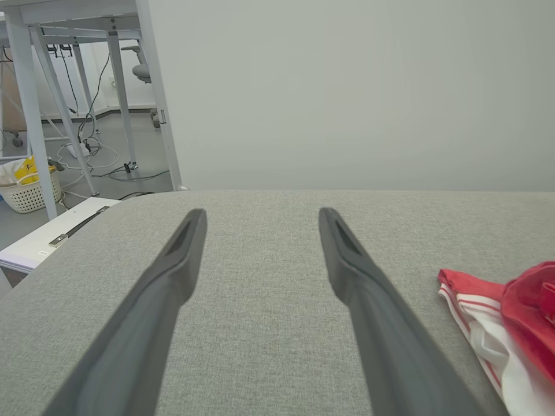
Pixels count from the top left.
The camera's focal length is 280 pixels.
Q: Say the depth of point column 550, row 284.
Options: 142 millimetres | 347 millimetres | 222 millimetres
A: 222 millimetres
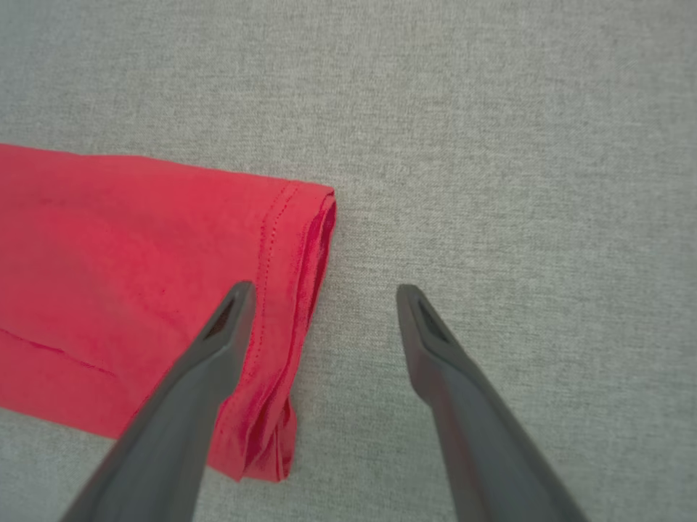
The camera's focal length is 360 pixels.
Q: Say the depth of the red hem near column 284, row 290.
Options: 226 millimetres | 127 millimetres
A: 127 millimetres
